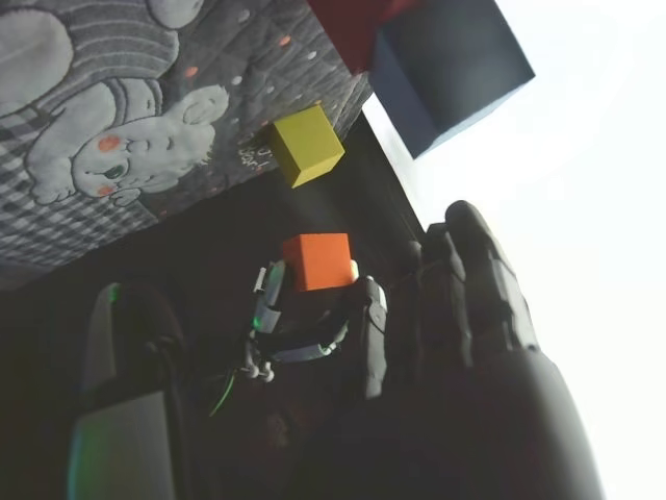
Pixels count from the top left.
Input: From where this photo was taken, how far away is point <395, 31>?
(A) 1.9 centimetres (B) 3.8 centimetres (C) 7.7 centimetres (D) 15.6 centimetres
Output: (D) 15.6 centimetres
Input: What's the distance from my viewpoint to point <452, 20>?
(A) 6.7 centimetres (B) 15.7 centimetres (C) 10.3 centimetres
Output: (B) 15.7 centimetres
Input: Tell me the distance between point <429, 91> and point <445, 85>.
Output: 0.9 centimetres
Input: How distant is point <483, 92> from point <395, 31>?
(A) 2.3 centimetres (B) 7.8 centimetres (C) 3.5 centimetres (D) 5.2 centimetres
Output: (D) 5.2 centimetres
